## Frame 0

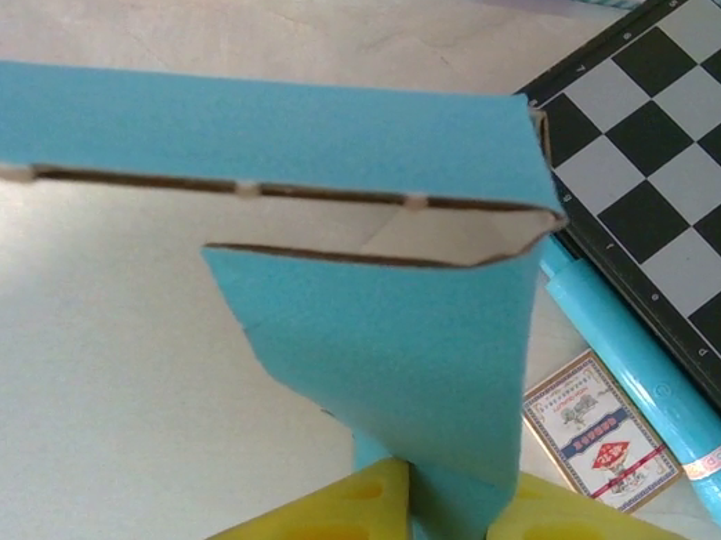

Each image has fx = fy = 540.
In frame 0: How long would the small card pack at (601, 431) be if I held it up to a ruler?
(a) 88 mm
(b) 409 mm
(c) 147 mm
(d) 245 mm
(a)
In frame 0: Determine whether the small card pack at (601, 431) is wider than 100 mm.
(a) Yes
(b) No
(b)
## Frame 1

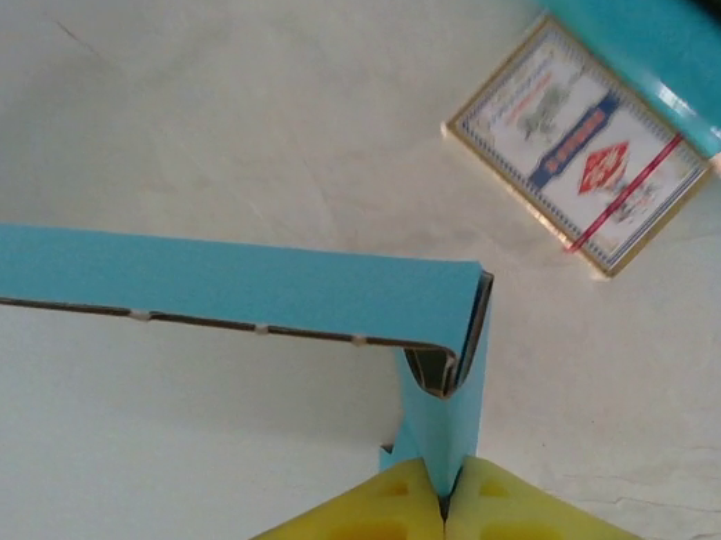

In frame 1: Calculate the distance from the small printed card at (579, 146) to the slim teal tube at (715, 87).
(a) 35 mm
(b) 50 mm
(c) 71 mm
(b)
